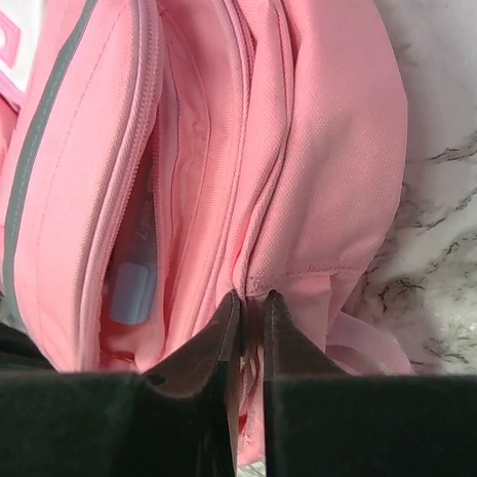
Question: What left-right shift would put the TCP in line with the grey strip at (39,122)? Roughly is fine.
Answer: 9 centimeters left.

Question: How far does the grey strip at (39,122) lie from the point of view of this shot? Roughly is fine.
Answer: 16 centimeters.

